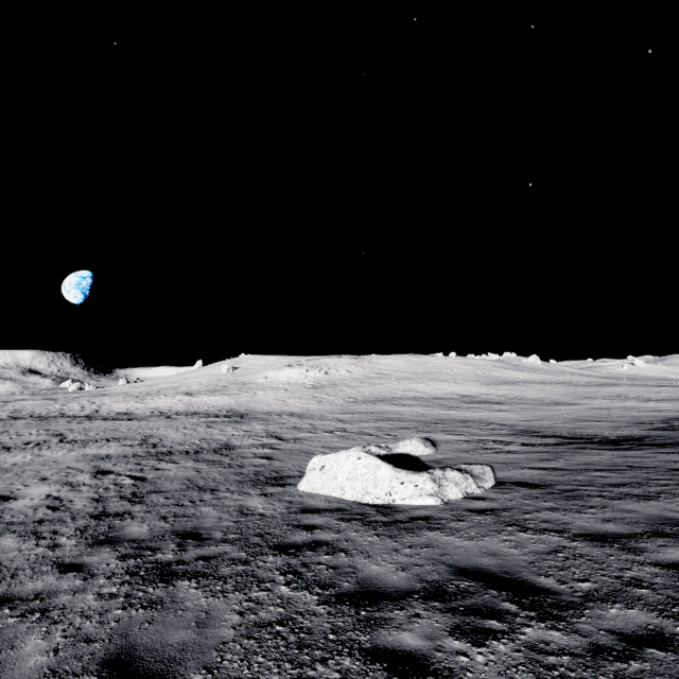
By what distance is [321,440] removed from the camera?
749 inches

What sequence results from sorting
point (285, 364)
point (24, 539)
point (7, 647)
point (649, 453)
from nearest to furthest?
point (7, 647) → point (24, 539) → point (649, 453) → point (285, 364)

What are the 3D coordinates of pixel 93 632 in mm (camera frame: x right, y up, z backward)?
(-2841, -3394, -3928)

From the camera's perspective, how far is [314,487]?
980cm

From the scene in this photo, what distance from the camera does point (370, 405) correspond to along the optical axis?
124 feet

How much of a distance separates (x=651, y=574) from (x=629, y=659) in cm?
193

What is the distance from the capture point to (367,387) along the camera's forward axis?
51.0 metres

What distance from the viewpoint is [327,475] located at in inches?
383

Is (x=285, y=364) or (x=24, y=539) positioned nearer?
(x=24, y=539)

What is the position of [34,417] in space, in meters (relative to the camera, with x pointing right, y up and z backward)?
(-31.61, -8.08, -35.19)

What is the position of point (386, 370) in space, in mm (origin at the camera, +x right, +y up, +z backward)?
(8887, -5891, -63906)

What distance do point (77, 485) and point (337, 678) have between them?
12702mm

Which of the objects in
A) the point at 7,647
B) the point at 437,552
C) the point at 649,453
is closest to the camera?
the point at 7,647

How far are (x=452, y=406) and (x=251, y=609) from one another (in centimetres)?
3417

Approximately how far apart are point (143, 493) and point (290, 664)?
30.9ft

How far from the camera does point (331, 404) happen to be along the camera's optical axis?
3959 centimetres

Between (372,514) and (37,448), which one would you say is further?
(37,448)

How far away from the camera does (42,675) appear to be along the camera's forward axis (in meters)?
3.31

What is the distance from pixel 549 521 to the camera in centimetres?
634

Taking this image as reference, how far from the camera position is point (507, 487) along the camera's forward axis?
29.5ft

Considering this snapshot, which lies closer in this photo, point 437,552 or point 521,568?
point 521,568

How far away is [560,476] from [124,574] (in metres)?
10.7

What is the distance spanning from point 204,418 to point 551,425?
2758 cm
